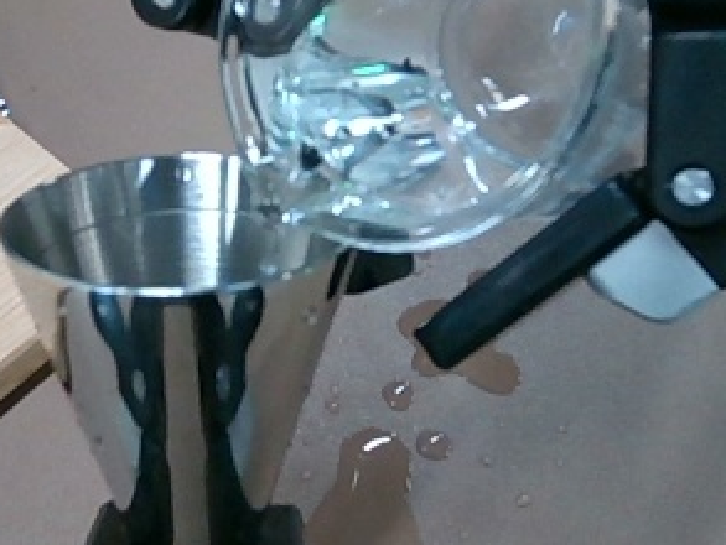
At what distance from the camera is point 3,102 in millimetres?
275

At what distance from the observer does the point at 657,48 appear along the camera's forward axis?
11.5 cm

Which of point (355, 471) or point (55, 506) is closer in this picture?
point (55, 506)

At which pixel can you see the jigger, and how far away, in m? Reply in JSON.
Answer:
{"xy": [164, 340], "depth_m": 0.109}

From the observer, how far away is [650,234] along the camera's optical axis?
12.7cm

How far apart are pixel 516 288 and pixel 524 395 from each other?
139 millimetres

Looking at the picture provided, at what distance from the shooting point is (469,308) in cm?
14.1

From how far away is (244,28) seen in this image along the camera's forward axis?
0.132 m

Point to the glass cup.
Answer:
[437,40]

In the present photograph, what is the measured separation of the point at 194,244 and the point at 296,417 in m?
0.030

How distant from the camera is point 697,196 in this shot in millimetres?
119

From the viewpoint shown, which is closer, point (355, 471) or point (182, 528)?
point (182, 528)

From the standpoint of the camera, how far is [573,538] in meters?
0.251

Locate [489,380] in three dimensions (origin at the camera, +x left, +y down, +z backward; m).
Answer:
(-0.034, 0.029, -0.269)

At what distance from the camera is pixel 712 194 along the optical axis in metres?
0.118

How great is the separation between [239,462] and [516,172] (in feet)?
0.169

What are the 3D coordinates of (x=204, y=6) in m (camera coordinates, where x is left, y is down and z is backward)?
(0.024, -0.041, -0.144)

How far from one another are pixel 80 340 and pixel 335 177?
0.041 meters

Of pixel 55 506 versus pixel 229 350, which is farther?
pixel 55 506
